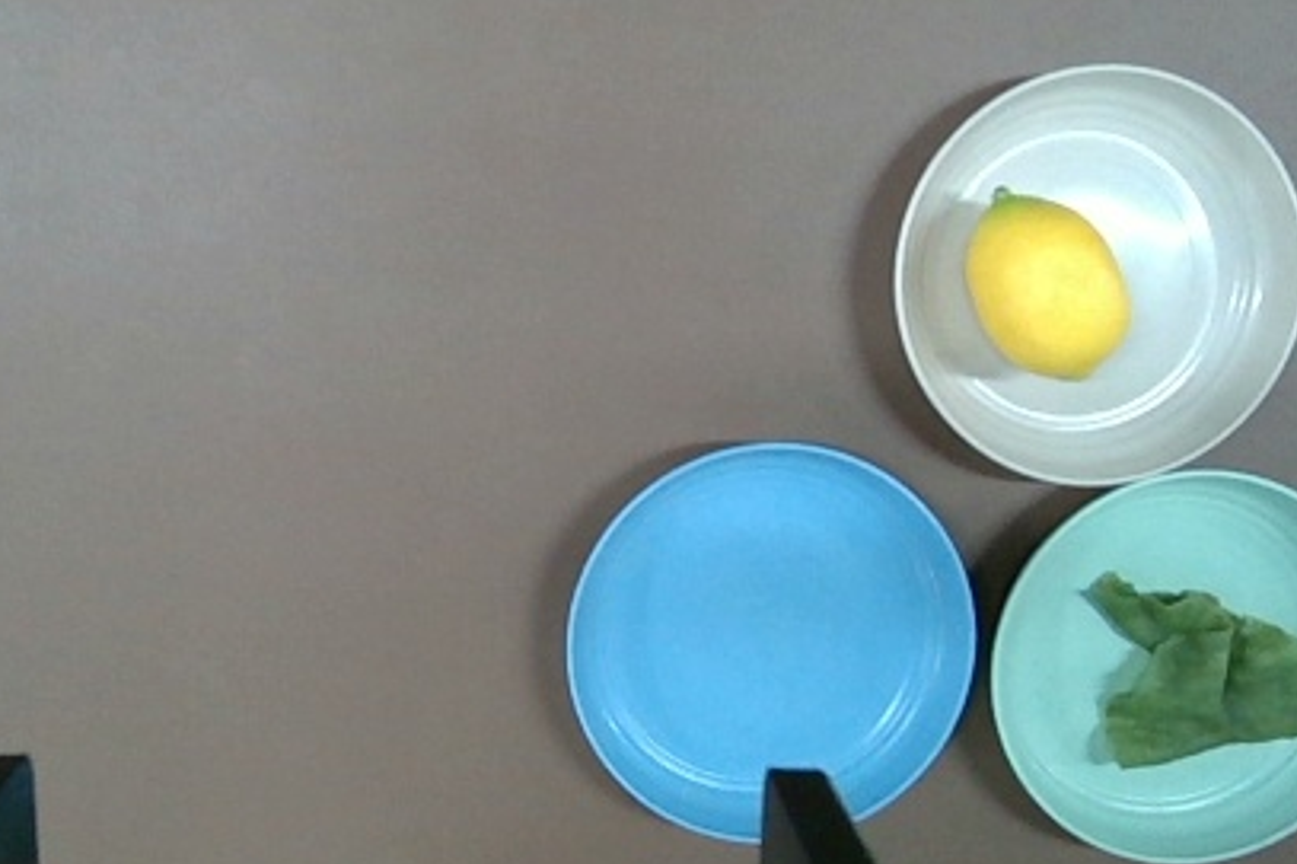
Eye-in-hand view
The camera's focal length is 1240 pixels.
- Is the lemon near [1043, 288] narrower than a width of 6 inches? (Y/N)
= Y
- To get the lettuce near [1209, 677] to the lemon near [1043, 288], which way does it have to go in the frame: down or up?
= up
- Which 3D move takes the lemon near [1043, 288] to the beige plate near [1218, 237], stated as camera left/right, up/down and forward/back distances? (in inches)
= 4.0 right; 1.1 up; 1.5 forward
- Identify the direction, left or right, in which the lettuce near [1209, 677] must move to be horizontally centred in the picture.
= left
